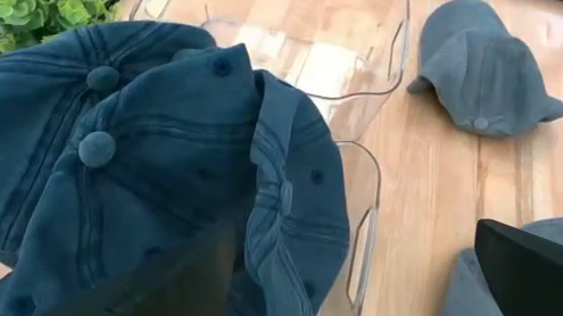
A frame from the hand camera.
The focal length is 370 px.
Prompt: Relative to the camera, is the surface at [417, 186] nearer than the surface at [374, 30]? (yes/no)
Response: yes

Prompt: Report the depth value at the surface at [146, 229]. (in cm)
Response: 19.5

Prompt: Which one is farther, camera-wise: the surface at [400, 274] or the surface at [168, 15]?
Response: surface at [168, 15]

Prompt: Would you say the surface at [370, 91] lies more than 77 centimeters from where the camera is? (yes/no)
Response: no

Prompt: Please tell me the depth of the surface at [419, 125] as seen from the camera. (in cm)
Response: 43.9

